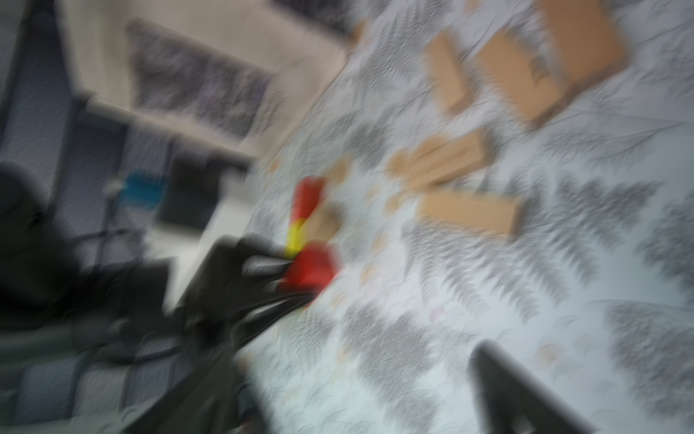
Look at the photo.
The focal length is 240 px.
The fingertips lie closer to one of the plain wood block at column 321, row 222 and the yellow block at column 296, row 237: the plain wood block.
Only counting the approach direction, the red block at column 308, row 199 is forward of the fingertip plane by 0.272 m.
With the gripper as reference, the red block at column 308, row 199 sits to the left.
